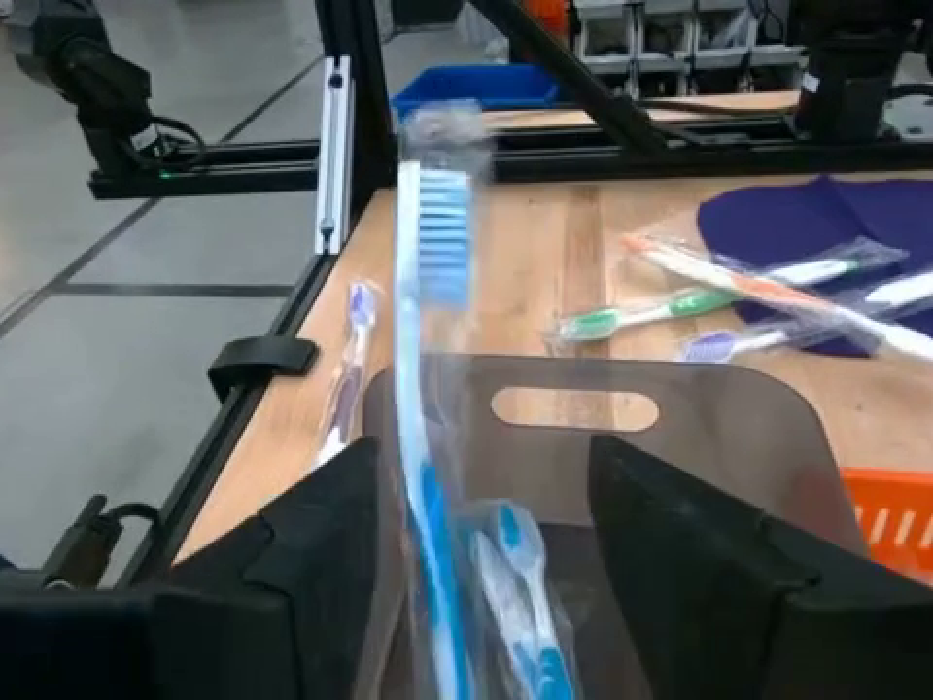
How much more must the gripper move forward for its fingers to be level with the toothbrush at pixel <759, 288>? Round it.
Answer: 9in
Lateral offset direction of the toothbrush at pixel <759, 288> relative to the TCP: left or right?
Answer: Right
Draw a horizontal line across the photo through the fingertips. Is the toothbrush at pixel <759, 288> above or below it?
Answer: Above
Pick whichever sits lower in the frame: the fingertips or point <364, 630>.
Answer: Point <364, 630>
